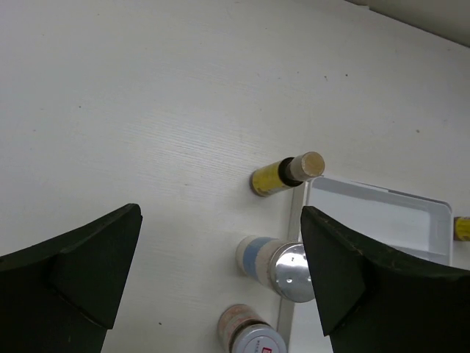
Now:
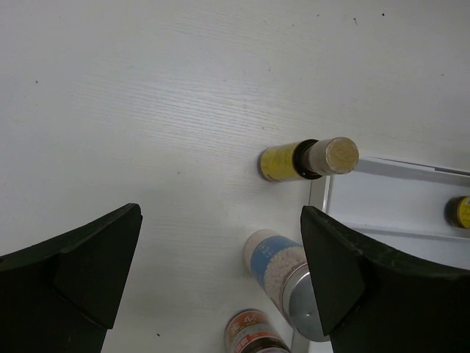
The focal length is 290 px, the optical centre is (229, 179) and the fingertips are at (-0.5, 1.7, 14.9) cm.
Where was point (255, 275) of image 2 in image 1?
[248, 269]
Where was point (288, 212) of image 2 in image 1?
[275, 222]
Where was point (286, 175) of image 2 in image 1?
[273, 185]
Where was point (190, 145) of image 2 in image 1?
[195, 163]
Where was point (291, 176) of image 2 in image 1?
[277, 185]
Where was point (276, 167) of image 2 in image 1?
[265, 179]
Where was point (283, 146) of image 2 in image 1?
[270, 165]
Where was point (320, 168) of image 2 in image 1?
[298, 175]
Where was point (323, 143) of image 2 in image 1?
[299, 156]
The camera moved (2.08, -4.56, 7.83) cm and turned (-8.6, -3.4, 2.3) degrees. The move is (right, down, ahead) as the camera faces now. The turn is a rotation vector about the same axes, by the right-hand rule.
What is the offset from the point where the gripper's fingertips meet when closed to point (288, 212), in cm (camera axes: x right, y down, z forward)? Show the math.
Match in image 1: (275, 222)
Lens distortion: small
Corrected for the turn = (275, 222) rotated by (8.6, 3.4, -2.3) degrees = (293, 176)
Shift in y = 176 − 212 = -36 px
Pixels from centre = 176 − 179 = -3 px
Depth = (focal length × move down − pixels from centre × move ahead) / shift = (290 × (-4.56) − (-3) × 7.83) / (-36) = (-1322.4 − (-23.49)) / (-36) = -1298.91 / (-36) = 36.1 cm
Right of the camera = (x − centre x) × depth / focal length = (288 − 229) × 36.1 / 290 = 7.3 cm
Down from the camera = (y − centre y) × depth / focal length = (212 − 179) × 36.1 / 290 = 4.1 cm
Offset = (right, down, depth) − fingertips = (7.3, 4.1, 36.1) − (-0.5, 1.7, 14.9) = (7.8, 2.4, 21.2) cm
Between the fingers? no
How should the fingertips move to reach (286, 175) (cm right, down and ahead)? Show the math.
Match in image 1: (273, 185)
Lens distortion: small
Corrected for the turn = (273, 185) rotated by (8.6, 3.4, -2.3) degrees = (291, 139)
Shift in y = 139 − 175 = -36 px
Pixels from centre = 139 − 179 = -40 px
Depth = (focal length × move down − pixels from centre × move ahead) / shift = (290 × (-4.56) − (-40) × 7.83) / (-36) = (-1322.4 − (-313.2)) / (-36) = -1009.2 / (-36) = 28.0 cm
Right of the camera = (x − centre x) × depth / focal length = (286 − 229) × 28.0 / 290 = 5.5 cm
Down from the camera = (y − centre y) × depth / focal length = (175 − 179) × 28.0 / 290 = -0.4 cm
Offset = (right, down, depth) − fingertips = (5.5, -0.4, 28.0) − (-0.5, 1.7, 14.9) = (6.0, -2.1, 13.1) cm
Between the fingers? no
